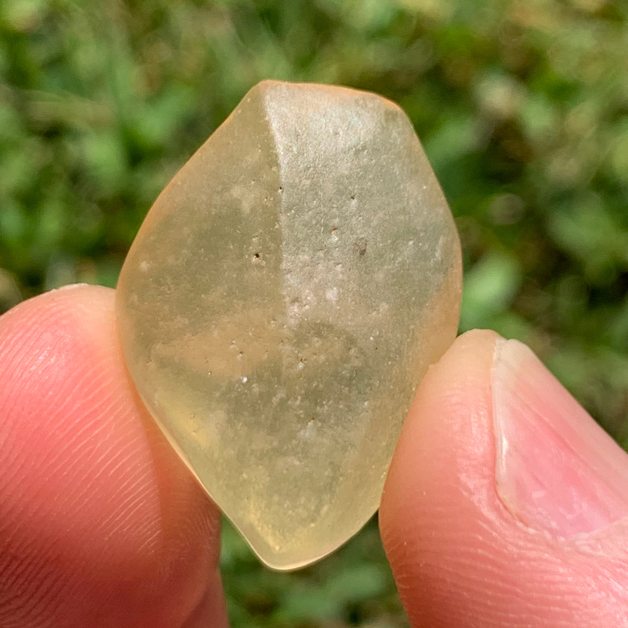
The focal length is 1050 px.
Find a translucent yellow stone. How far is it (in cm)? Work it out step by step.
Position in the image: (294, 311)
Opposite edges: (264, 559), (316, 85)
Size in pixels = √((316 - 264)² + (559 - 85)²) = 477 px
True size ≈ 2.8 cm
Distance from the camera = focal length × true size / size in pixels = 1050 × 2.8 / 477 = 6.2 cm
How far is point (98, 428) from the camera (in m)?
0.067
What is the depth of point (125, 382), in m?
0.067
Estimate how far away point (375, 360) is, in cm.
6.2
